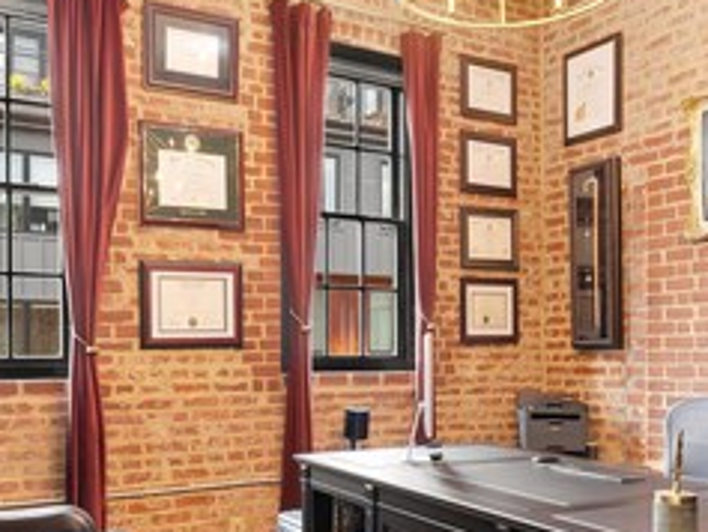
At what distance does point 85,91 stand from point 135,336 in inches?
48.3

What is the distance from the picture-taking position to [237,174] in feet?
15.7

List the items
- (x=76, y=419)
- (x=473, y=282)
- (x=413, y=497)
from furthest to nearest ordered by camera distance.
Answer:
(x=473, y=282) > (x=76, y=419) > (x=413, y=497)

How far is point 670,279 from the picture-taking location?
4795 millimetres

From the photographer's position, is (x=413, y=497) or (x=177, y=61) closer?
(x=413, y=497)

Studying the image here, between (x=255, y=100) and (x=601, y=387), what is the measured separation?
8.69 ft

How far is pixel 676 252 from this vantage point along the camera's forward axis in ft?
15.7

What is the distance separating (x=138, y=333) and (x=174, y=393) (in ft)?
1.20

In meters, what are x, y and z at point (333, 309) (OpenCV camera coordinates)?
(-0.12, 0.28, 5.23)

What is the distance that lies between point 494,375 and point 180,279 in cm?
214

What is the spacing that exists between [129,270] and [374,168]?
5.68 ft

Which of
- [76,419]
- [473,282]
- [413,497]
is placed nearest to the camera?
[413,497]

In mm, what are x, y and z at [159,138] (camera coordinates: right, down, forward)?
(-1002, -637, 4604)

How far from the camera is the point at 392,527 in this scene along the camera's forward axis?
2.85m

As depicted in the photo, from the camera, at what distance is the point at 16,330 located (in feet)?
14.5

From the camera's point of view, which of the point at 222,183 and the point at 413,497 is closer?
the point at 413,497

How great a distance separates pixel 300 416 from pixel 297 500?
46 cm

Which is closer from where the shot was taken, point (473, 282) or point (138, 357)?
point (138, 357)

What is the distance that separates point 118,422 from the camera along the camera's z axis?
439 centimetres

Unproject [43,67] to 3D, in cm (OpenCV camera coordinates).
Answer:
(-160, -100, 466)

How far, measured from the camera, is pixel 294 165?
4.88 m

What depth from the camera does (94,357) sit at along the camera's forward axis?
4263mm

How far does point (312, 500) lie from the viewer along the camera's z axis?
3.49 metres
